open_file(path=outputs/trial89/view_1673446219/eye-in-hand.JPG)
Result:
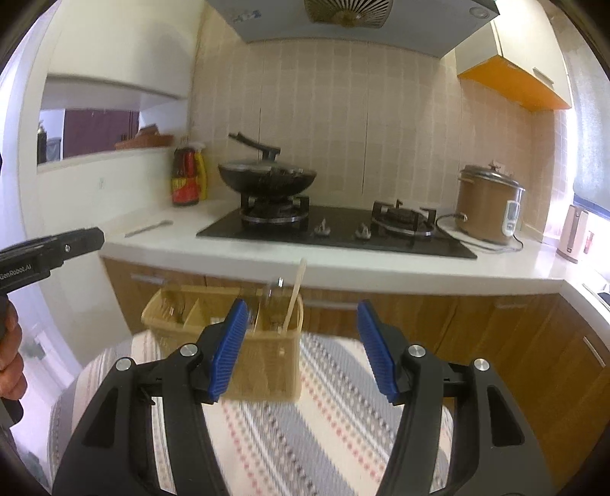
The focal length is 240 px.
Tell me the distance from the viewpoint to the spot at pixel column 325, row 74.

0.777 m.

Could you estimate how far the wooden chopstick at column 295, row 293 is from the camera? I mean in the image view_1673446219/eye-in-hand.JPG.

0.269 m.

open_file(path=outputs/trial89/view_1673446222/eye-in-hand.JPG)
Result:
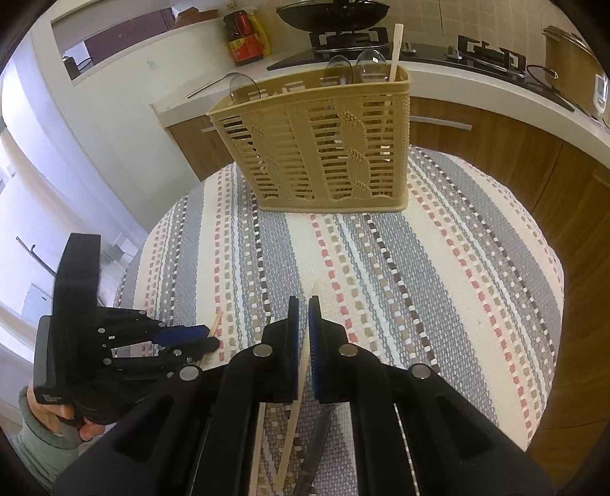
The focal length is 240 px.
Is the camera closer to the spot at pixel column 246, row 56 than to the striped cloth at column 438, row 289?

No.

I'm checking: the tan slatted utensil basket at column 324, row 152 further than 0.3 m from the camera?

No.

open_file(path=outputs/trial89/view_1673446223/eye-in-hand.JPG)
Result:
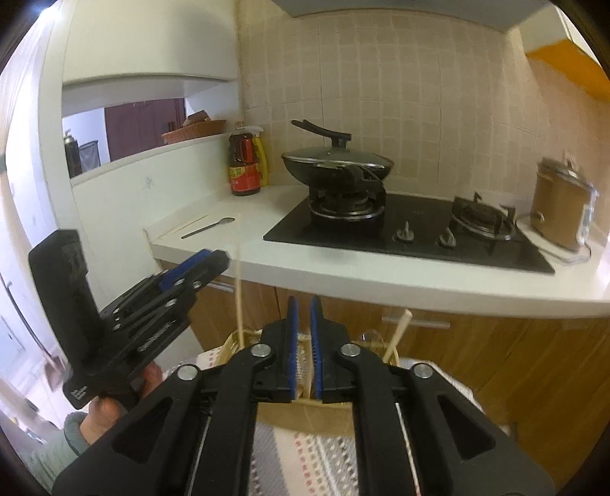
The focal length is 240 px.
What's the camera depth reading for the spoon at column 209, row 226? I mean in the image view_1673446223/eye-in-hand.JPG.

0.619 m.

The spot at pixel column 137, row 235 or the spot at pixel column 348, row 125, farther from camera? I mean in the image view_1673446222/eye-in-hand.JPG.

The spot at pixel column 137, row 235.

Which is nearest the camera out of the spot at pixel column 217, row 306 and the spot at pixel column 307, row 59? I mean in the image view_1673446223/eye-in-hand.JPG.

The spot at pixel column 217, row 306.

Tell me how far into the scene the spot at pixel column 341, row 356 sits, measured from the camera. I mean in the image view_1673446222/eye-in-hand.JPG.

0.077 m.

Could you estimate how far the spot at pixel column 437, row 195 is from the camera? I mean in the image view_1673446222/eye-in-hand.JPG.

0.240 m.

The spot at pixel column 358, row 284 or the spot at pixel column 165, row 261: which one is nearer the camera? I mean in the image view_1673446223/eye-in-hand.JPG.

The spot at pixel column 358, row 284.

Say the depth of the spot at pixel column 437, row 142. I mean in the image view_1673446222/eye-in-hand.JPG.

0.356 m.

